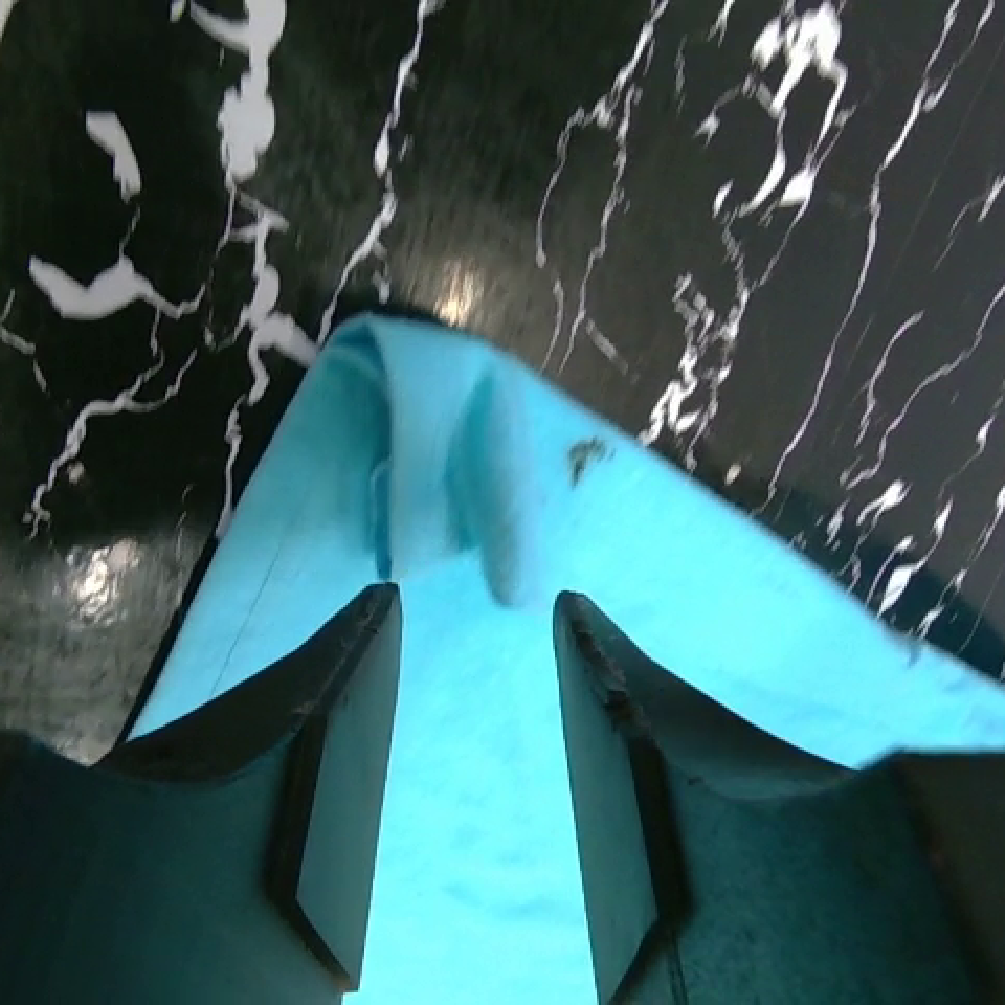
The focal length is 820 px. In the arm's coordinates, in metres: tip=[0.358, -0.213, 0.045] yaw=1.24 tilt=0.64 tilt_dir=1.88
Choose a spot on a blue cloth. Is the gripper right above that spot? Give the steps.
Blue cloth: at (426, 465)
Where the gripper would land: (411, 550)
Gap right in the image ≈ 0.003 m
Gap up in the image ≈ 0.019 m
Image right, in the arm's axes = (cos(yaw), sin(yaw)) = (cos(1.24), sin(1.24)) = (0.325, 0.946)
Image up, in the arm's axes = (-sin(yaw), cos(yaw)) = (-0.946, 0.325)
Move = gap right · image right + gap up · image up = 0.003 · (0.325, 0.946) + 0.019 · (-0.946, 0.325) = (-0.017, 0.009) m
New position = tip + move = (0.358, -0.213) + (-0.017, 0.009) = (0.341, -0.204) m
Length of the move = √((-0.017)² + 0.009²) = 0.019 m
Lined up (within 0.02 m)? 0.019 < 0.02, so yes
